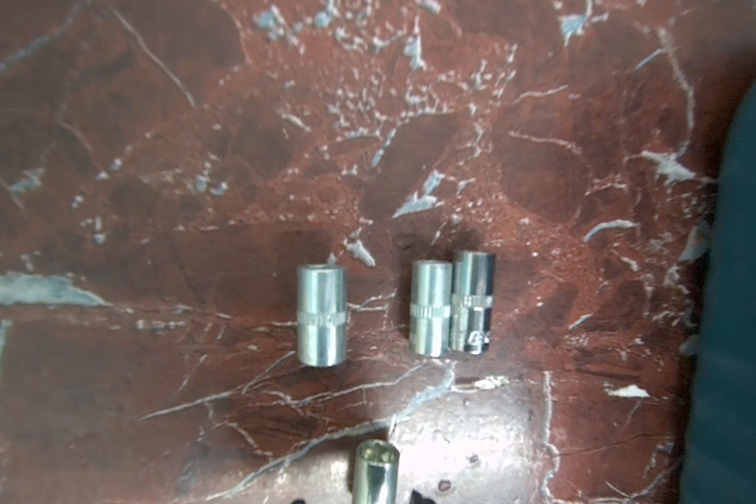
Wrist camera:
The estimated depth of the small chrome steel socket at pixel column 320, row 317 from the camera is 10 centimetres.
